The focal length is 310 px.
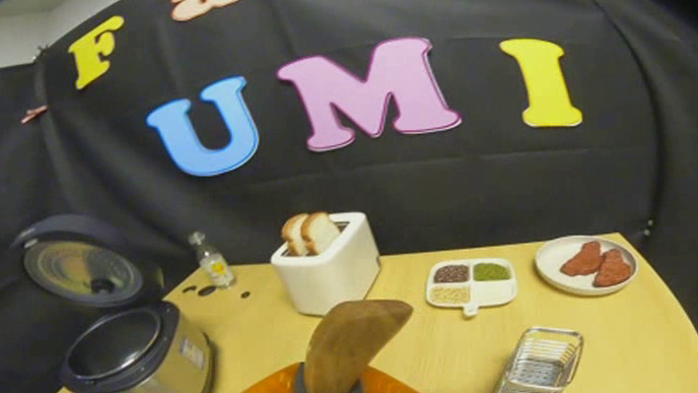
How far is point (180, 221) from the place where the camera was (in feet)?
2.857

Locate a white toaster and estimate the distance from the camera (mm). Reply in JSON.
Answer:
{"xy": [328, 273], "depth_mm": 483}

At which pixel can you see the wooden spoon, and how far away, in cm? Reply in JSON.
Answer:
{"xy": [347, 339], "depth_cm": 10.7}

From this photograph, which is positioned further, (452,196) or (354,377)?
(452,196)

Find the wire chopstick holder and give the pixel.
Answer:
[537, 370]

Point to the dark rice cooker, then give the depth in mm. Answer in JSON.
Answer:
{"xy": [135, 364], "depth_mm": 262}

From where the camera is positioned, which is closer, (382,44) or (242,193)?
(382,44)

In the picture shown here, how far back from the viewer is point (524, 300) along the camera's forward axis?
17.05 inches

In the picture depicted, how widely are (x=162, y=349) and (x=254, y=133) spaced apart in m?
0.610

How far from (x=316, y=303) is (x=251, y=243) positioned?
45.9 centimetres

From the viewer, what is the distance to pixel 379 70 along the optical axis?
0.632 meters

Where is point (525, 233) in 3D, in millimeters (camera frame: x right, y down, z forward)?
(472, 82, 712)

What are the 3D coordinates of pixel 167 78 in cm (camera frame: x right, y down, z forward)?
(-49.9, -43.0, 70.3)

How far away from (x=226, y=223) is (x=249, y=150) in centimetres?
27.4

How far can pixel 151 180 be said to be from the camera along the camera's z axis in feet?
2.681

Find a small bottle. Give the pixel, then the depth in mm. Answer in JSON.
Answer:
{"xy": [212, 259], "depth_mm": 732}

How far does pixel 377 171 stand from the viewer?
733mm

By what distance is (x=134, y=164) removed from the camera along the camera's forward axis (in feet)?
2.577

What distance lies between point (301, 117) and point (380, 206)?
31.6 centimetres

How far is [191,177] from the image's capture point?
2.769 ft

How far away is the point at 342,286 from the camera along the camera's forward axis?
1.658 feet

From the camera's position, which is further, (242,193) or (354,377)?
(242,193)
